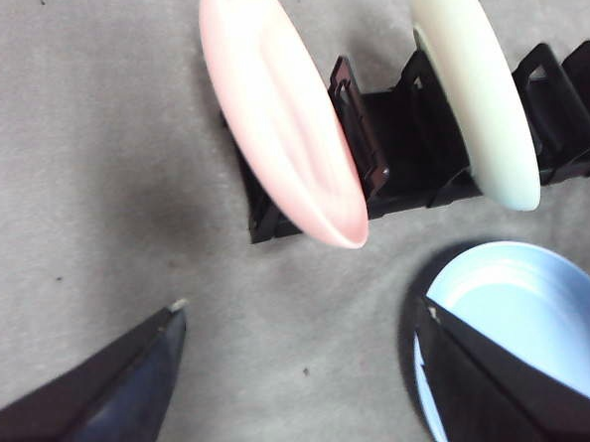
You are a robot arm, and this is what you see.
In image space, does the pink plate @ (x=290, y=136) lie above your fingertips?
yes

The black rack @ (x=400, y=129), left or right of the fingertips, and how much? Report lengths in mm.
89mm right

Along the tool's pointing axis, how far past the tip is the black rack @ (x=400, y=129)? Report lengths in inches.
11.9in

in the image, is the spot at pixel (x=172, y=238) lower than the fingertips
no

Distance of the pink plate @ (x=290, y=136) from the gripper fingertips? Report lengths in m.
0.208m

